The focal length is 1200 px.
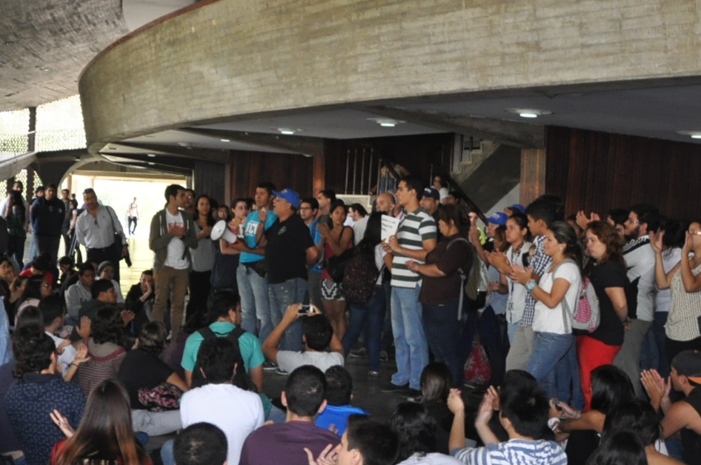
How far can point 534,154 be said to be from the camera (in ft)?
50.7

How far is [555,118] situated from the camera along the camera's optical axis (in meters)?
14.3

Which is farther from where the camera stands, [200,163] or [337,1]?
[200,163]

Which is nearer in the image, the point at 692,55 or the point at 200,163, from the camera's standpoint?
the point at 692,55

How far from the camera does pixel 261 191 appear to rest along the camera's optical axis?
44.5 ft

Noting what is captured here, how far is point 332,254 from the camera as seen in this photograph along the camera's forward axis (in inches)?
558

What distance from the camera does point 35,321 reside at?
7.38m

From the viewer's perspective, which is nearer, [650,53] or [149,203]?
[650,53]

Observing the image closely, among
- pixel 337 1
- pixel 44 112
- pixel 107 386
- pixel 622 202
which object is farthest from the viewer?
pixel 44 112

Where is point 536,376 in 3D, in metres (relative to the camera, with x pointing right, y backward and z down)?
(1.45, -9.45, 1.13)

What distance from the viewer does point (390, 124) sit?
17.0m

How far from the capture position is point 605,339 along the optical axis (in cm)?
966

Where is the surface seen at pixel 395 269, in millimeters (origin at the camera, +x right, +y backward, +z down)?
(398, -10854, 335)

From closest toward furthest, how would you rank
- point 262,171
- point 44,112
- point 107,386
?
point 107,386, point 262,171, point 44,112

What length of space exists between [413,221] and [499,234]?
4.31 ft

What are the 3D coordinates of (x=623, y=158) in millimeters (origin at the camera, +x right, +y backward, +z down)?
(3533, -16063, -935)

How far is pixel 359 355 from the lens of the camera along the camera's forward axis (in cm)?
1395

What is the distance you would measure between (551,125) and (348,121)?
3107 mm

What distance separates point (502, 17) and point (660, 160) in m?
6.35

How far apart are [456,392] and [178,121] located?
38.4ft

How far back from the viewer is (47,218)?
20.8 meters

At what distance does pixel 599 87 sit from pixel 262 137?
11.3 meters

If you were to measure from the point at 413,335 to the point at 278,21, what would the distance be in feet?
16.7
